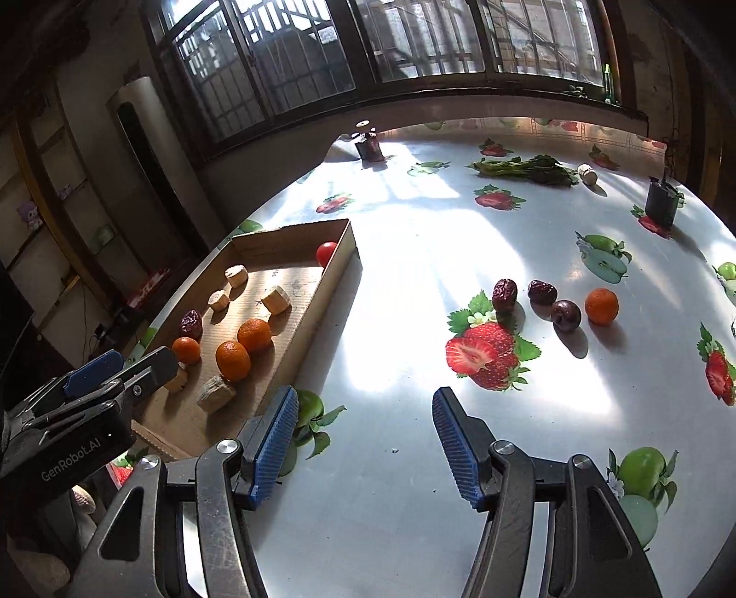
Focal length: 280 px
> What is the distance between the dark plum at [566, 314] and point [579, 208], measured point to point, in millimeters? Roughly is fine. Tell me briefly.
About 238 millimetres.
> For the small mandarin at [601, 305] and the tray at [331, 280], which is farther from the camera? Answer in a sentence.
It's the tray.
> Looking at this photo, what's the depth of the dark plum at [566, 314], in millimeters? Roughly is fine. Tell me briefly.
176 millimetres, roughly.
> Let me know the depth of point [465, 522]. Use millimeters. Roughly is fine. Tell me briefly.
About 123 millimetres from the camera.
